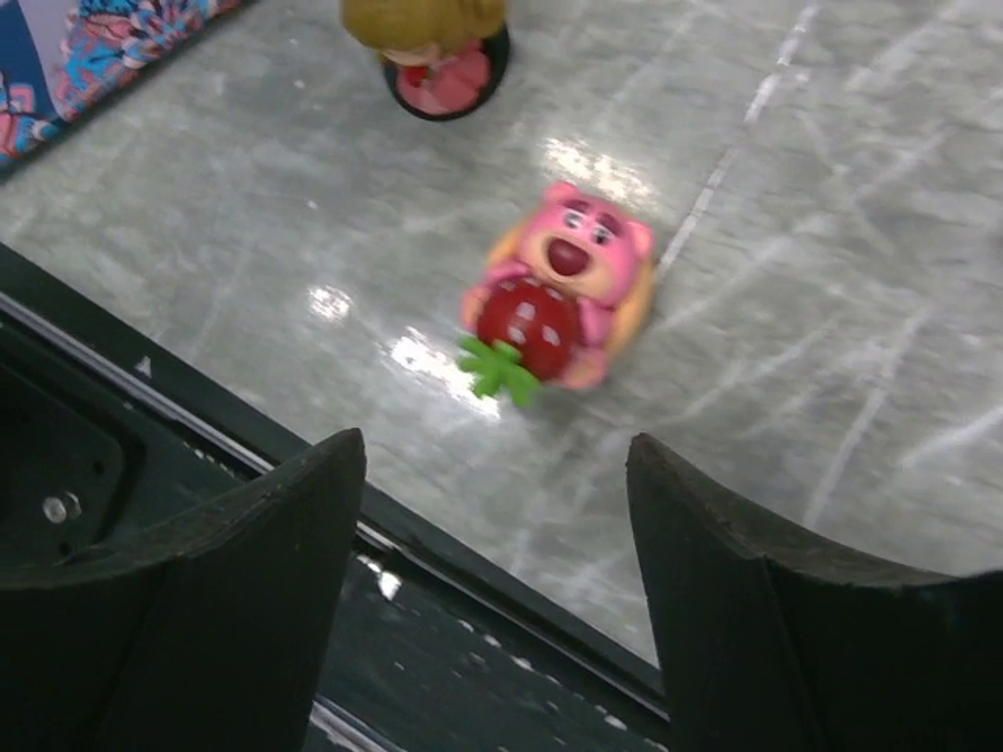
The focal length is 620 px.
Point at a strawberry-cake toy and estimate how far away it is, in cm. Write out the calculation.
Location: (558, 304)
Edges: (505, 390), (616, 205)
Size in the image = √((616 − 505)² + (390 − 205)²) = 216 px
True size ≈ 6.3 cm
Depth = focal length × true size / size in the image = 620 × 6.3 / 216 = 18.1 cm
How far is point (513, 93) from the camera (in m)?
0.211
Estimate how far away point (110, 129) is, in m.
0.247
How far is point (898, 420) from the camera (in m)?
0.194
